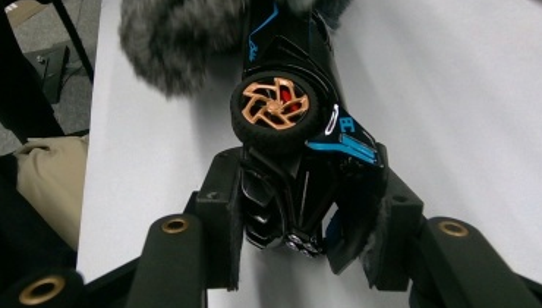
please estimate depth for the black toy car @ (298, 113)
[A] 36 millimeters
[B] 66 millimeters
[B]

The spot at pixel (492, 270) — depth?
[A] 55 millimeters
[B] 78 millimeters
[A]

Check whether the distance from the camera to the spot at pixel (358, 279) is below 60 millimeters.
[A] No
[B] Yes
[A]

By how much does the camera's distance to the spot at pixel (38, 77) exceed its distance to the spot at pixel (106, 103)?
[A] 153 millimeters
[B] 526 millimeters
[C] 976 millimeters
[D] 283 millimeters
[C]

